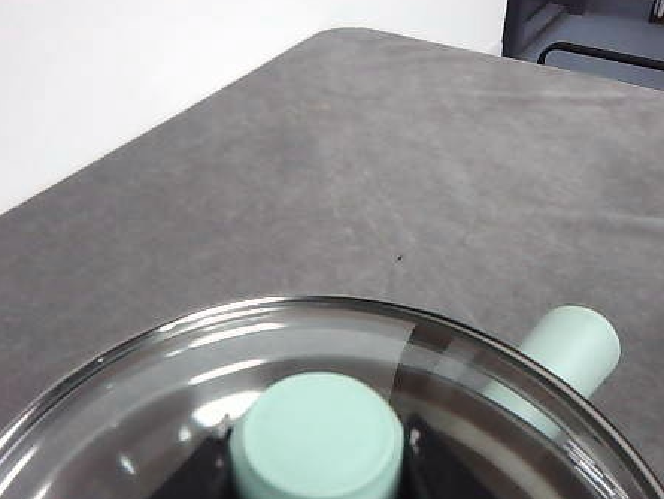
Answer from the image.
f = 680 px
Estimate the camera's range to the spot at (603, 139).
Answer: 61 centimeters
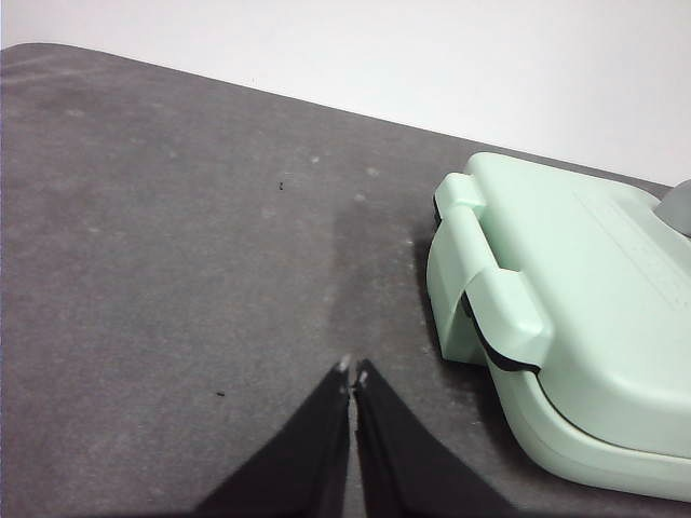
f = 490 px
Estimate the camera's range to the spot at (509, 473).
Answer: 25 centimeters
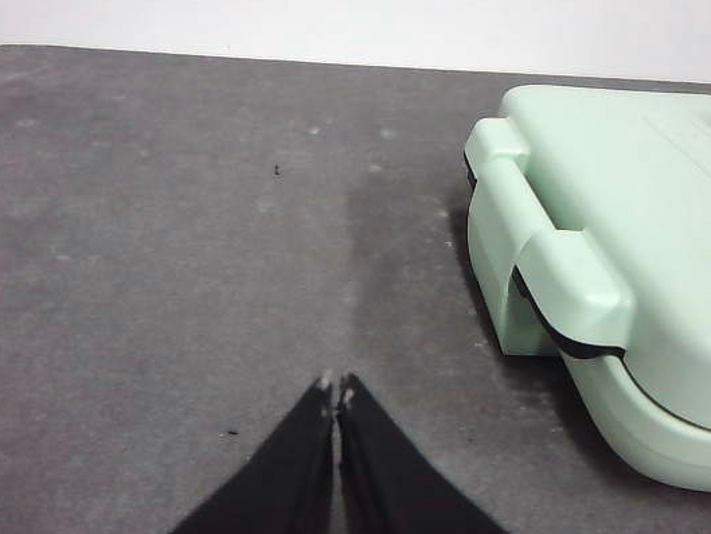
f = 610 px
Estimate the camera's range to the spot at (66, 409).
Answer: 26 centimeters
